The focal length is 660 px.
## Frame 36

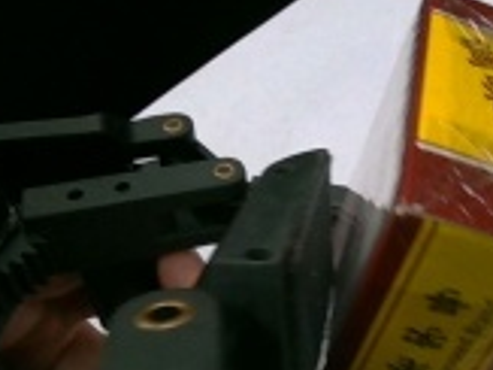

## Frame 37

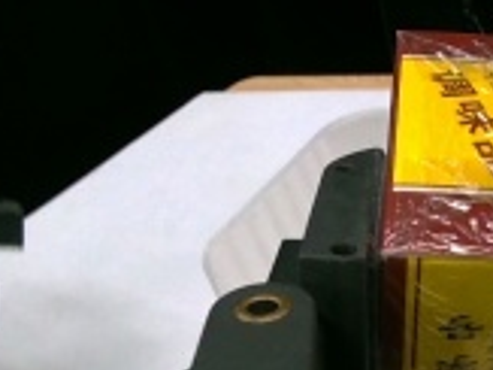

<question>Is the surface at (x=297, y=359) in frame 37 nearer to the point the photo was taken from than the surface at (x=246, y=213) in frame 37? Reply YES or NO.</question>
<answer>YES</answer>
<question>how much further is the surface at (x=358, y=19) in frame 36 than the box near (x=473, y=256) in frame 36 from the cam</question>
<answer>Roughly 41.0 centimetres</answer>
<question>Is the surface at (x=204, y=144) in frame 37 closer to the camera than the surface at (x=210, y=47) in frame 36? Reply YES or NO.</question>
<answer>YES</answer>
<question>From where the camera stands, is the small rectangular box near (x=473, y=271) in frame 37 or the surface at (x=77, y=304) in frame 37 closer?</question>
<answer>The small rectangular box near (x=473, y=271) in frame 37</answer>
